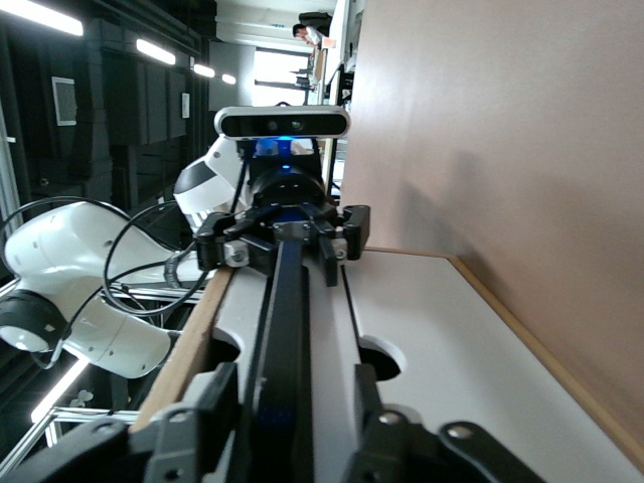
Input: What is the distance between the camera and the handle at column 293, row 292?
Output: 18.6 cm or so.
Input: Point column 398, row 391 — depth?
Output: Maybe 17.3 cm.
Input: depth from camera for point column 582, row 461
Output: That's 14.7 cm.
Input: Find the distance between point column 136, row 240 and the camera.
Output: It's about 53.0 cm away.
Input: How far is point column 425, row 142 from where the picture was taken?
Output: I'd say 48.6 cm.
